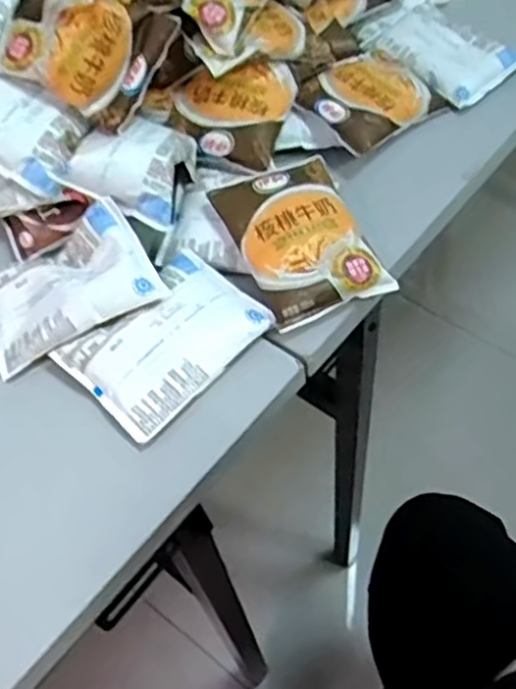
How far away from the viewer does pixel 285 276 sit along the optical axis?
498 millimetres

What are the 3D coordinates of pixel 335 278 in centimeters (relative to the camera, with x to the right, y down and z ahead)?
(5.7, -4.7, 49.5)

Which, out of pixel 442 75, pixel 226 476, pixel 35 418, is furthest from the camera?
pixel 226 476

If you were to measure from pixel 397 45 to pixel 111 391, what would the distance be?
42.4 cm

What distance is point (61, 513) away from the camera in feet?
1.553

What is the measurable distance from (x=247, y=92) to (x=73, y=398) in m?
0.279

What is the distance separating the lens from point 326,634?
111.5 cm

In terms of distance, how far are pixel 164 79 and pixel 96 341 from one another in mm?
244

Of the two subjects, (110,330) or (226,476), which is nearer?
(110,330)

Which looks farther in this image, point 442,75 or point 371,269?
point 442,75

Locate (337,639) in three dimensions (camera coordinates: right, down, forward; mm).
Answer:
(133, 488, 1111)

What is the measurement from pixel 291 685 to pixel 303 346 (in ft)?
2.546

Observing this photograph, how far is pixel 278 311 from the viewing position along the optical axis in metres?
0.490

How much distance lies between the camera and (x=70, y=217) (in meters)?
0.550

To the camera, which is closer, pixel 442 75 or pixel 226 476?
pixel 442 75

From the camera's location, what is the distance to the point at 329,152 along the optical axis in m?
0.596

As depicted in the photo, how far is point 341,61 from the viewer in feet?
2.016

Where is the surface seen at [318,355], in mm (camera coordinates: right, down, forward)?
(45, 9, 502)

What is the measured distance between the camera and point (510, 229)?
164.2cm

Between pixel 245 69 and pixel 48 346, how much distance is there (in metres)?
0.274

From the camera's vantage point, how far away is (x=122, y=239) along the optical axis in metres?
0.503

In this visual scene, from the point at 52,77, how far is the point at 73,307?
0.589 feet

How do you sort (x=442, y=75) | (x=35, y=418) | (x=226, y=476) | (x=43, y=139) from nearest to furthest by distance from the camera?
(x=35, y=418), (x=43, y=139), (x=442, y=75), (x=226, y=476)
